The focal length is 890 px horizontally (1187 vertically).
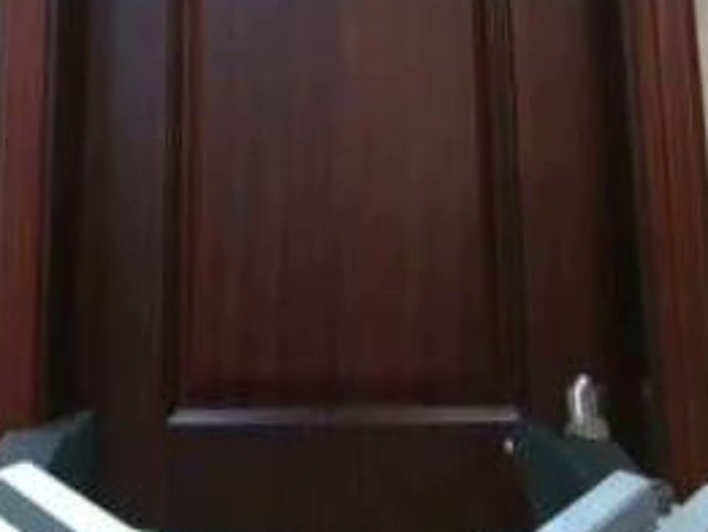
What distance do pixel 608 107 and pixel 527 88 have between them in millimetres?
97

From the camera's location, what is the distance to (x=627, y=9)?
3.414 feet

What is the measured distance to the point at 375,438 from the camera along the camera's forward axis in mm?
1073

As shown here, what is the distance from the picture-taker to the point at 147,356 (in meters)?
1.08

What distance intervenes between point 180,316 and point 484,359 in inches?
14.64

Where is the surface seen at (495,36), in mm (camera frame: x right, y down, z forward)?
(176, -219, 1128)

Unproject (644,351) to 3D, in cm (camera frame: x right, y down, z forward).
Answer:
(31.6, 6.8, 102.1)

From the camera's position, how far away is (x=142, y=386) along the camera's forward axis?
108.1 cm

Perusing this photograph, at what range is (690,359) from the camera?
3.191 feet

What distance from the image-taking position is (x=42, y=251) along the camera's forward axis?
0.99 m

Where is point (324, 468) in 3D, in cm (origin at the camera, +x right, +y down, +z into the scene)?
(-3.9, 17.8, 106.9)

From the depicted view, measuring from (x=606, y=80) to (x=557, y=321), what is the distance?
0.750 feet

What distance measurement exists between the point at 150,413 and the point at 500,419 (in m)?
0.42

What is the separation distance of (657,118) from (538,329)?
22.8cm

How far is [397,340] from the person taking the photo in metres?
1.09

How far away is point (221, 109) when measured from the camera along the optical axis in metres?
1.12

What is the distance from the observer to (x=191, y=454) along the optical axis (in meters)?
1.07

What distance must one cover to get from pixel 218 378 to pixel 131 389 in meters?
0.11
